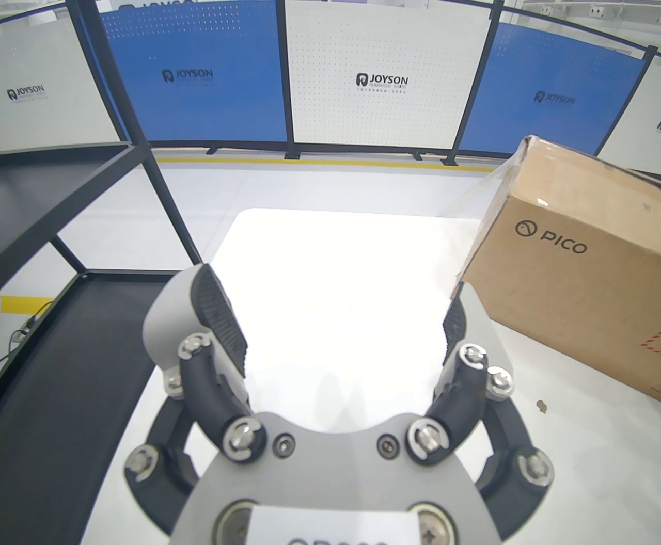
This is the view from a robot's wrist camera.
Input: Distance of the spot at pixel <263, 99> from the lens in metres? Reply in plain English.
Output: Estimated at 1.90 metres.
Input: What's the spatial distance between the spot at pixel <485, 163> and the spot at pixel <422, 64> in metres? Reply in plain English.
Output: Just about 1.13 metres.
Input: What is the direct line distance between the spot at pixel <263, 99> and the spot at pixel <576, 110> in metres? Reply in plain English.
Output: Approximately 2.72 metres.
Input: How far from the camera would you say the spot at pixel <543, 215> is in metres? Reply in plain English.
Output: It's 0.22 metres away.
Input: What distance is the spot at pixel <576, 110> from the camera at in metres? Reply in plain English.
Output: About 1.98 metres.
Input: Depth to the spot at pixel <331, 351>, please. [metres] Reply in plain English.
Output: Somewhere near 0.29 metres.
